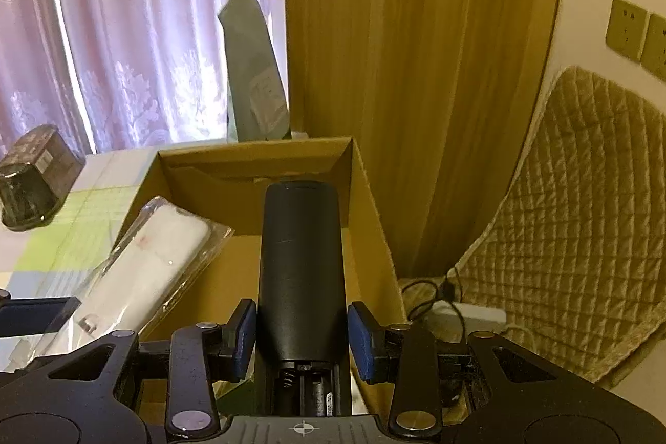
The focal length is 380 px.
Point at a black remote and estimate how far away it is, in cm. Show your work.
Location: (301, 268)
Edges: (258, 298), (345, 298)
Span in pixels = 345 - 258 = 87 px
Physical span ≈ 3.3 cm
Distance = focal length · physical span / span in pixels = 380 · 3.3 / 87 = 14.4 cm
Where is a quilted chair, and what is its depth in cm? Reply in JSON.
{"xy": [600, 222], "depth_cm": 44.2}
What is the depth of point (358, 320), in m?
0.117
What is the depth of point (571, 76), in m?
0.485
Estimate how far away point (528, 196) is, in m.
0.618
